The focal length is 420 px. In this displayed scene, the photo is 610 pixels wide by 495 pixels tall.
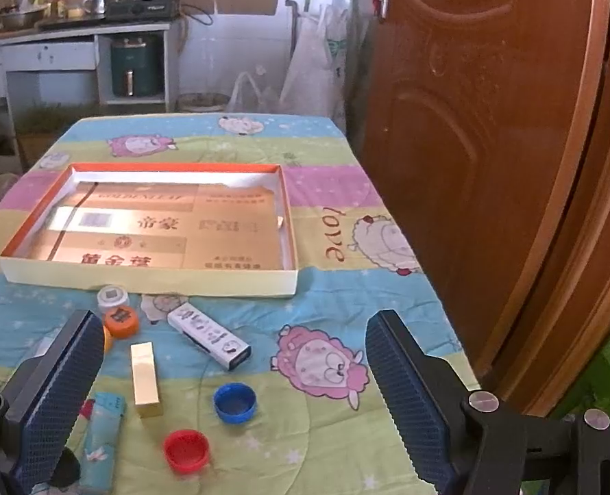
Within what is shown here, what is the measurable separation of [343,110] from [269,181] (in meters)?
1.251

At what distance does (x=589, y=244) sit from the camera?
51.7 centimetres

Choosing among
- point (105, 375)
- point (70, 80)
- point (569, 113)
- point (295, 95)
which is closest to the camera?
point (105, 375)

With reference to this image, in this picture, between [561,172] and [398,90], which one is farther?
[398,90]

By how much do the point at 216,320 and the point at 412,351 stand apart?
28.5 cm

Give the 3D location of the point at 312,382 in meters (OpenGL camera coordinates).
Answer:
(0.008, -0.107, -0.325)

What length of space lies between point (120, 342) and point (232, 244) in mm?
173

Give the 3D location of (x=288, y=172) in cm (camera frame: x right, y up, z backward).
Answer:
(-2.4, 11.2, -62.8)

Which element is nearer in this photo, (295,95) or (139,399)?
(139,399)

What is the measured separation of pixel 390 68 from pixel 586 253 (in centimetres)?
78.6

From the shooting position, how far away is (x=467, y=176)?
784 millimetres

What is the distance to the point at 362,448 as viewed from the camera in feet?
0.916

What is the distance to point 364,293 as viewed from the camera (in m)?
0.419

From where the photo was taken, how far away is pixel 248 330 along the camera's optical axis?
14.25 inches

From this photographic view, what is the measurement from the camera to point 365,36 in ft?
5.627

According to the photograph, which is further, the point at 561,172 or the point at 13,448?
the point at 561,172

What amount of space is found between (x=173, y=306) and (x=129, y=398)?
0.108m

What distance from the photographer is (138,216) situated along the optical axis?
475 millimetres

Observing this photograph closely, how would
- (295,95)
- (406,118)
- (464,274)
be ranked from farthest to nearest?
1. (295,95)
2. (406,118)
3. (464,274)

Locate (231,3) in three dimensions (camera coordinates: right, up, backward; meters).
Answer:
(-0.361, 1.307, -1.975)

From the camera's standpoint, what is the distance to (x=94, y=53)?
1.562 m

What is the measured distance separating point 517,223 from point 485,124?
0.192 meters

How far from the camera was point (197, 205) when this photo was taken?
513 millimetres
